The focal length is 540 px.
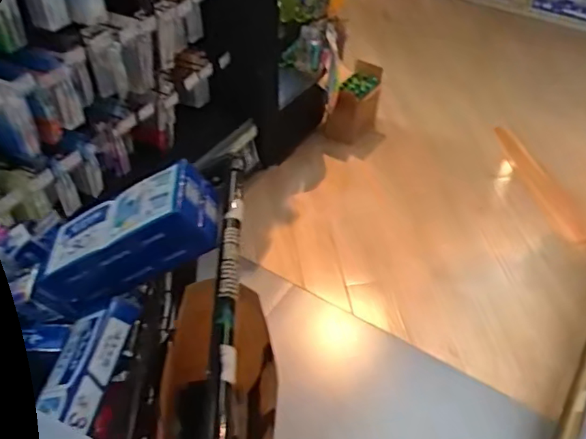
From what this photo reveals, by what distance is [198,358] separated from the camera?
39.22 inches

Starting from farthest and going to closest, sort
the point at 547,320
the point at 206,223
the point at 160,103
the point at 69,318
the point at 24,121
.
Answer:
the point at 547,320, the point at 160,103, the point at 24,121, the point at 69,318, the point at 206,223

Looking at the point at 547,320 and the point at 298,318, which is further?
the point at 547,320

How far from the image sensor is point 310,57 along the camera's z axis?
2381 millimetres

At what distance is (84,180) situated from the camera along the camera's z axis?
1.80 meters

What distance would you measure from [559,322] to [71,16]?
2.16 metres

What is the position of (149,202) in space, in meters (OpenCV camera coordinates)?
(-0.183, -0.022, 0.683)

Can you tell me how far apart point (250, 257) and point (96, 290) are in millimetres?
1447

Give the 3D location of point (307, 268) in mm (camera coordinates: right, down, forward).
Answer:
(59, 201, 2206)

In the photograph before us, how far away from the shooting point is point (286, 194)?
237.3cm

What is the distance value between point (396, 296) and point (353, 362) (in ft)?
1.19

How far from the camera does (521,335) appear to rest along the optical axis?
2.31 metres

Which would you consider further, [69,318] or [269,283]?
[269,283]

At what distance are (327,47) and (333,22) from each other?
237mm

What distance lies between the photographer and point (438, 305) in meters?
2.09

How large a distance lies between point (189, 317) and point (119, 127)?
1040 mm

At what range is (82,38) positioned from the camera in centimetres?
160.6

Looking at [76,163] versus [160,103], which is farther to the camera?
[160,103]

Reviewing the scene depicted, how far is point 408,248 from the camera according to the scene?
223.0cm

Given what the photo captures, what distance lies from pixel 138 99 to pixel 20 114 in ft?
1.59

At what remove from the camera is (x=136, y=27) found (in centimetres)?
169.1

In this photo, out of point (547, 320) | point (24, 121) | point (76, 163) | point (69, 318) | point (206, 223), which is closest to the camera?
point (206, 223)

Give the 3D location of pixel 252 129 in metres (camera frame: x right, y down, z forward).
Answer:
(-0.177, -0.390, 2.314)
